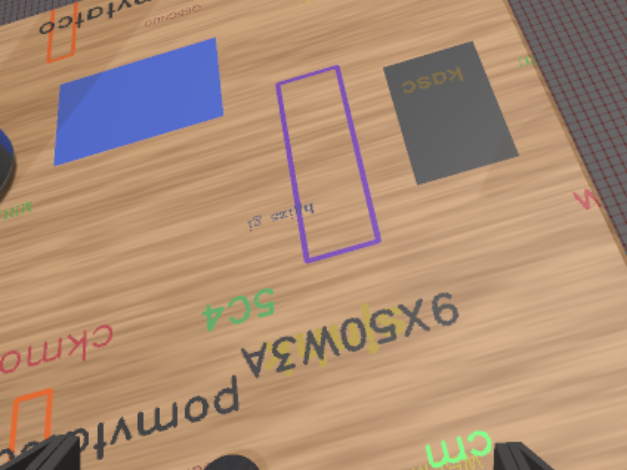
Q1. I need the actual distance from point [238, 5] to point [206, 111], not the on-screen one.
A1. It comes to 6.1 cm.

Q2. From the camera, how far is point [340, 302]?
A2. It's roughly 24.4 cm from the lens.

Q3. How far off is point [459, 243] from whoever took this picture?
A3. 24.3 cm.

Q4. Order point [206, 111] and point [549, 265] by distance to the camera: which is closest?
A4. point [549, 265]

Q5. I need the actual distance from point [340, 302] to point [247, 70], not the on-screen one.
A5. About 11.8 cm.

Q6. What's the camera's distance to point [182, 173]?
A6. Depth: 29.2 cm.

